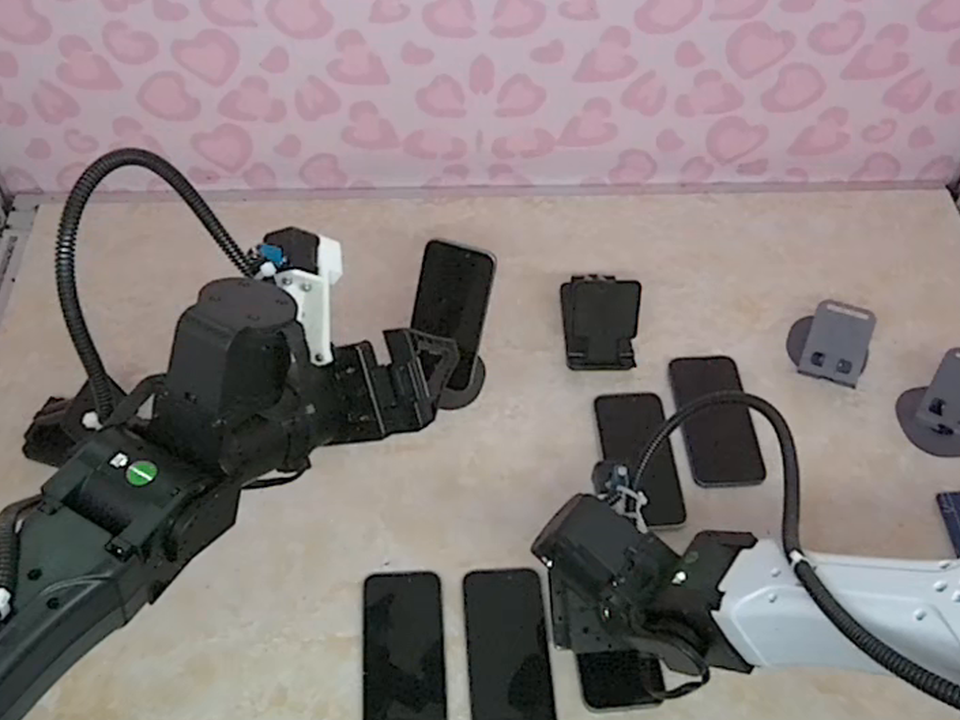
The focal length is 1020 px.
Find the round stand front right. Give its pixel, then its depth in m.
(952, 415), 0.978 m
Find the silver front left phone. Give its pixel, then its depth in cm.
(695, 374), 105.4 cm
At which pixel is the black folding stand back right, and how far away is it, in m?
(603, 294), 1.028 m
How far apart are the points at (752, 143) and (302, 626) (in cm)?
75.5
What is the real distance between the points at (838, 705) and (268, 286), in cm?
61.8
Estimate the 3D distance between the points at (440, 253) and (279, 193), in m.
0.360
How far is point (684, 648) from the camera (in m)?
0.635
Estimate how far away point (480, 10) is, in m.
1.078
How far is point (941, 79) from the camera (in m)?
1.150
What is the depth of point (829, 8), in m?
1.080
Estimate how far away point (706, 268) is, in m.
1.165
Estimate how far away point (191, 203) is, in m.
0.635
